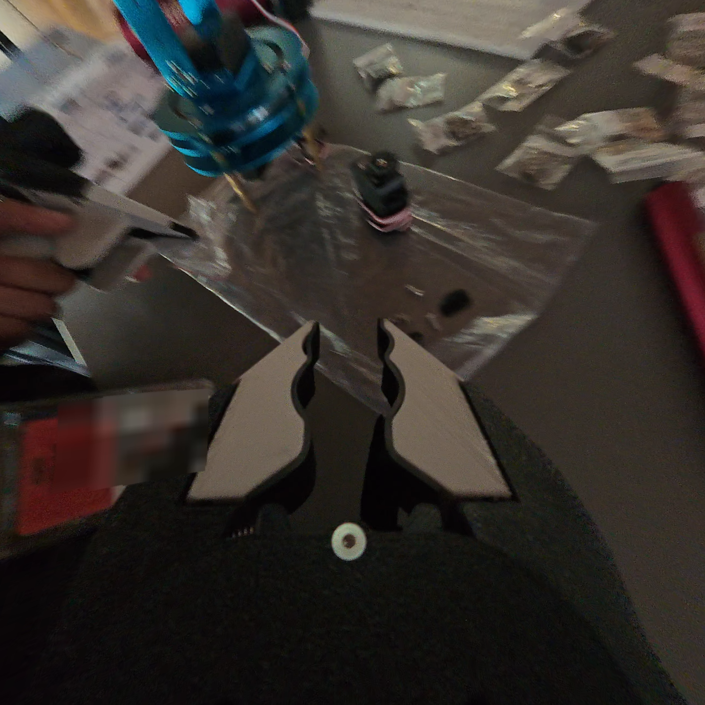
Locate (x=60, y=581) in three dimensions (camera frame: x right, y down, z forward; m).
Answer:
(-0.183, 0.144, 0.186)

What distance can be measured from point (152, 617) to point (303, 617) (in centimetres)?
2.2

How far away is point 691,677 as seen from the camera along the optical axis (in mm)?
112

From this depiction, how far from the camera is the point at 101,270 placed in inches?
8.61

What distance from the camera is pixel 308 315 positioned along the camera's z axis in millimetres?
212

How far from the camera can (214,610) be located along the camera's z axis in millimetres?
44

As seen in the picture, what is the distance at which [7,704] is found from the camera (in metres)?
0.161

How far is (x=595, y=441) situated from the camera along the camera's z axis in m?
0.145

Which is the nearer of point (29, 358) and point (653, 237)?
point (653, 237)

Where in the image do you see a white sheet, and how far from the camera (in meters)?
[103, 114], 0.414 meters

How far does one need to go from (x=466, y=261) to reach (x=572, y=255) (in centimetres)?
6.1

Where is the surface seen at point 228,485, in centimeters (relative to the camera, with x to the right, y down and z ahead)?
(-2.7, 2.9, 6.5)

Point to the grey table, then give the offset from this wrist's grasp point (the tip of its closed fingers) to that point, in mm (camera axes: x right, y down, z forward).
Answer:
[591, 438], offset (119, 58, -6)

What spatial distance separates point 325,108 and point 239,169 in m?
0.147

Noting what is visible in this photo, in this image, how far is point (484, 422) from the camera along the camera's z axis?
0.080 m

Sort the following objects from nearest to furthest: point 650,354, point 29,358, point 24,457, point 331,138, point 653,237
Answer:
point 24,457
point 650,354
point 653,237
point 331,138
point 29,358

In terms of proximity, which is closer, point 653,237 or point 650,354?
point 650,354

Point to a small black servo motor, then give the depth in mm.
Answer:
(383,198), 190 mm

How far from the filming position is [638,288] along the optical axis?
6.53 inches

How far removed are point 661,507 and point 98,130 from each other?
2.178ft
